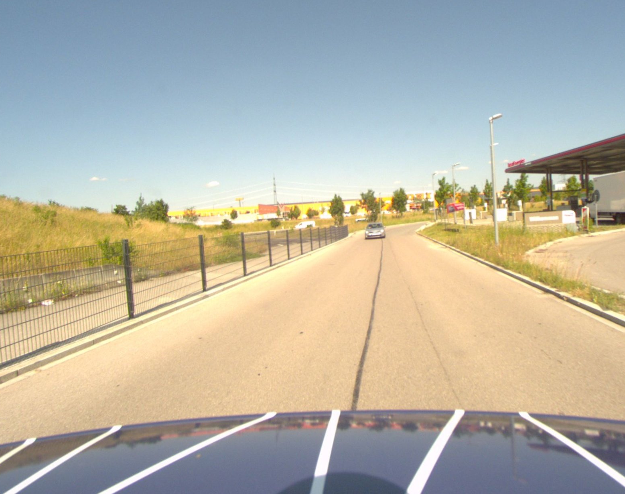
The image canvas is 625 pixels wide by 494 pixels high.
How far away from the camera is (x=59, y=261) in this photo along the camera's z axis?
1621cm

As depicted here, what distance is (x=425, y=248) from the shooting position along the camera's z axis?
19.6 metres

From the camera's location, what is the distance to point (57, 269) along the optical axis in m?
15.1

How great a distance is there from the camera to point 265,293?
365 inches

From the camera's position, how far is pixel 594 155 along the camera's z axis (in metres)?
34.5

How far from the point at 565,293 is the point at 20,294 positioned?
1226 cm

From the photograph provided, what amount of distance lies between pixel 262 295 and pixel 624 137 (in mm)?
31193

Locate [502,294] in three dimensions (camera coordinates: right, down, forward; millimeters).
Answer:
(4112, 1010, 7615)

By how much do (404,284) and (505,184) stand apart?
64567 millimetres

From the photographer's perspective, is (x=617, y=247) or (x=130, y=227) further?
(x=130, y=227)

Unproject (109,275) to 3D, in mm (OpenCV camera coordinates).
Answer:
(-6600, 889, 12565)

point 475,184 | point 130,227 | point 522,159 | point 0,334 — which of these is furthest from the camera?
point 475,184

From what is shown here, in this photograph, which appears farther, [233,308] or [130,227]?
[130,227]

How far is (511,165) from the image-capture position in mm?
46110

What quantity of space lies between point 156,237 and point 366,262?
51.9 feet

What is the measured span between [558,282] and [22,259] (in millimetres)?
17363

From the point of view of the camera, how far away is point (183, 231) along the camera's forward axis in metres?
29.1

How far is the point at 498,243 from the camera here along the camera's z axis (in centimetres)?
1307

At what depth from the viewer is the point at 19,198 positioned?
87.9 feet

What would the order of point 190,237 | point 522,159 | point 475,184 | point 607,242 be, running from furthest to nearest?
point 475,184
point 522,159
point 190,237
point 607,242

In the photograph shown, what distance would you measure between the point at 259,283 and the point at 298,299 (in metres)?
2.88

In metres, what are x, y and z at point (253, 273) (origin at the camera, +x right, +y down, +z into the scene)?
(-2.11, 0.96, 13.76)

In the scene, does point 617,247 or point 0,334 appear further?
point 617,247
